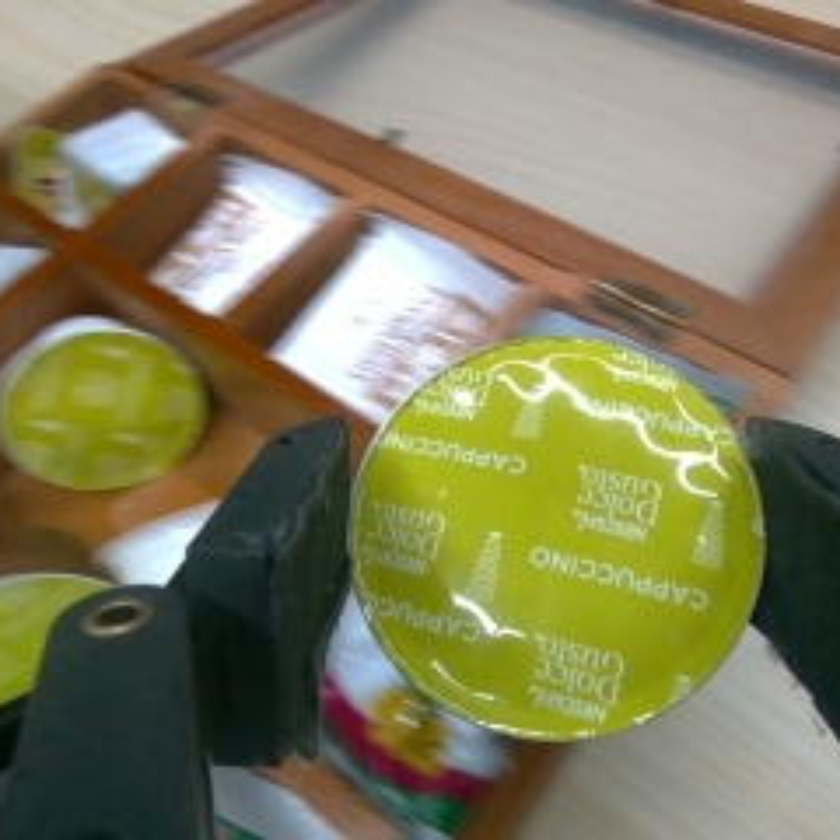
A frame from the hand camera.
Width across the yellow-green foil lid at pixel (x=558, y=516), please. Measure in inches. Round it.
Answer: About 2 in.
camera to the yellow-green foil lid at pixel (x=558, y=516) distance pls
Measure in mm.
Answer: Roughly 82 mm from the viewpoint.
